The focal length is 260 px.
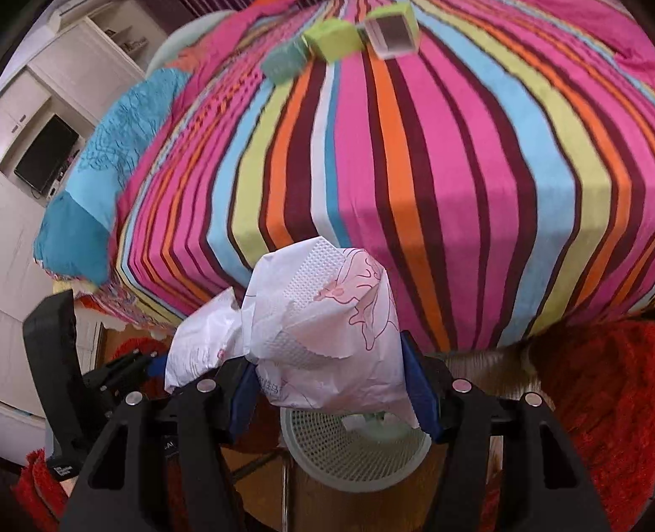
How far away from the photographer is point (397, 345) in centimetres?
9.9

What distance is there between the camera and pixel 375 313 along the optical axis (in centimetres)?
10.1

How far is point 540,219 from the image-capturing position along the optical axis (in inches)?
4.65

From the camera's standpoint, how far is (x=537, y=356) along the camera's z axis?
30.4cm

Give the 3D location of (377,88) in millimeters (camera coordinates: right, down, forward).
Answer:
(45, -163, 194)

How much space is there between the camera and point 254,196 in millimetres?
208

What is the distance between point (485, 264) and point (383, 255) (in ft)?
0.245

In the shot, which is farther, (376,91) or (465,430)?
(376,91)

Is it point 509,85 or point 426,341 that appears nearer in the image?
point 509,85

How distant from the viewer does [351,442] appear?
460 mm

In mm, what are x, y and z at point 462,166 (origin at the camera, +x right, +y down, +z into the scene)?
(83, -62, 136)

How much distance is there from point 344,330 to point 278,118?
0.802 feet

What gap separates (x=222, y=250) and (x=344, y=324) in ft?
0.556

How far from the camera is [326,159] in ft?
0.599

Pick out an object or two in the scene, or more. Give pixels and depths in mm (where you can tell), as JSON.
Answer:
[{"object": "pink drawing", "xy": [360, 281], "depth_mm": 102}, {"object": "red shaggy rug", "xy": [604, 392]}]

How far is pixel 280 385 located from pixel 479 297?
181 millimetres

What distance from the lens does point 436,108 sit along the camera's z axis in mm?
155

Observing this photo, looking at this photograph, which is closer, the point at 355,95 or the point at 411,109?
the point at 411,109
